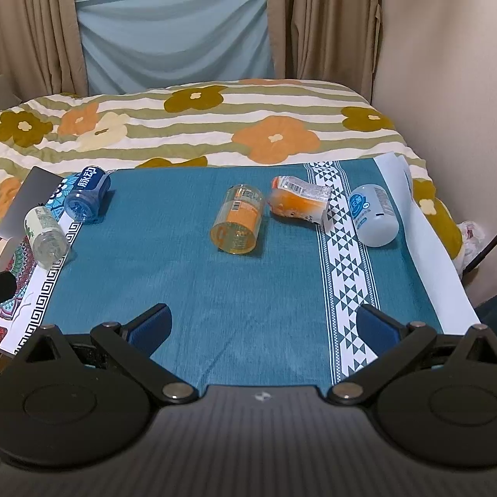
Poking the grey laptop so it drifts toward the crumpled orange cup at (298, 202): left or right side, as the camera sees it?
left

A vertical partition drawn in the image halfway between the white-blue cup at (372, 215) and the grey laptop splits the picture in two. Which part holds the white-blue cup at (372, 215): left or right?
right

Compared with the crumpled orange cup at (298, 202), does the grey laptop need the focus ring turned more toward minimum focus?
no

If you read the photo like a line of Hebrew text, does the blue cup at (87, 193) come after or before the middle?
after

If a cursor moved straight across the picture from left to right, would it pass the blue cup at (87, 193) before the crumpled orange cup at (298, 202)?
yes

